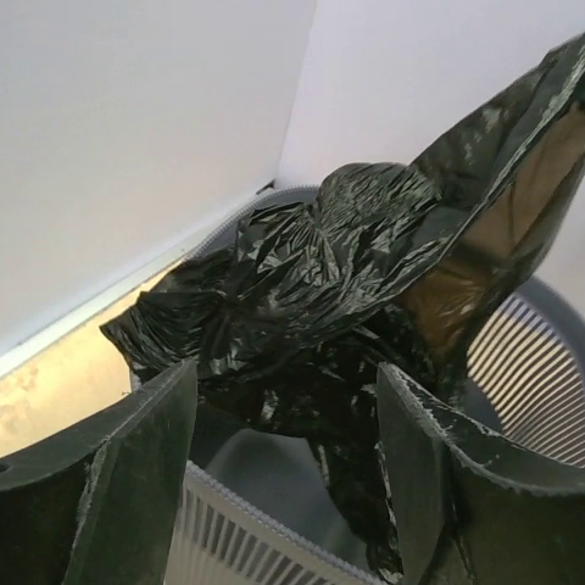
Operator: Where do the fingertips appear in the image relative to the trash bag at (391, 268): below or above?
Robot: below
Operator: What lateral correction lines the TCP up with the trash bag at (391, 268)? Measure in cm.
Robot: 3.8 cm right
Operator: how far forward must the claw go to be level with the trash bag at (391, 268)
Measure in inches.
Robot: 1.7 in
